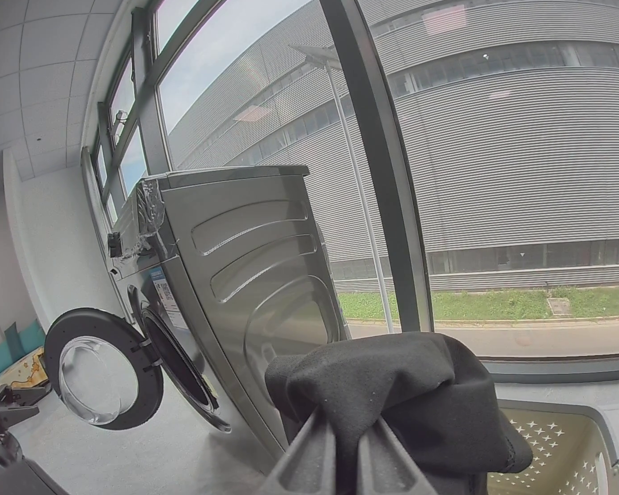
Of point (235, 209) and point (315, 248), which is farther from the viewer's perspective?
point (315, 248)

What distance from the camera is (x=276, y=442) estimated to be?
0.38 meters

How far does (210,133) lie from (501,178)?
1350 mm

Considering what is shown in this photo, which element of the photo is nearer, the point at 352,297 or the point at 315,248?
the point at 315,248

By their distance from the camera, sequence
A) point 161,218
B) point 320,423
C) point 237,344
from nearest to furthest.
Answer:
1. point 320,423
2. point 161,218
3. point 237,344

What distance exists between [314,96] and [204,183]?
625 mm

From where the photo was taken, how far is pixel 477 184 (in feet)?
1.78

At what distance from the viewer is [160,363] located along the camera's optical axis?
2.150 ft

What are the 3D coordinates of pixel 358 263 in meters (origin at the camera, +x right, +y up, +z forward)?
(0.182, -0.058, 0.848)

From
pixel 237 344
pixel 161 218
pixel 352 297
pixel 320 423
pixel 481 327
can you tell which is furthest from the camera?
pixel 352 297

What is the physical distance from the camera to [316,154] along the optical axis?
0.83 meters

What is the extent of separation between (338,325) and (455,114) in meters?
0.68

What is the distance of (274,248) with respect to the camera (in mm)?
478

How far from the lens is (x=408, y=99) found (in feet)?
1.96

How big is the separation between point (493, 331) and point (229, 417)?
0.83 m

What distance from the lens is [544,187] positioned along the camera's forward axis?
0.42 m

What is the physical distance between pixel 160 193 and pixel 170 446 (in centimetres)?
109.6

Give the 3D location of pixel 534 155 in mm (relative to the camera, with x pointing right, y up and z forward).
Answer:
(569, 266, 425)

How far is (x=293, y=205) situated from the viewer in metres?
0.54

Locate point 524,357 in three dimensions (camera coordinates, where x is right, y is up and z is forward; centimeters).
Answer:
(75.8, -37.1, 55.2)

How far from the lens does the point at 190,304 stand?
327 millimetres

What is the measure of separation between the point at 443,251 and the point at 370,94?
1.681 ft

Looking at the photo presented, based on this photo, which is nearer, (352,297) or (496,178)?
(496,178)
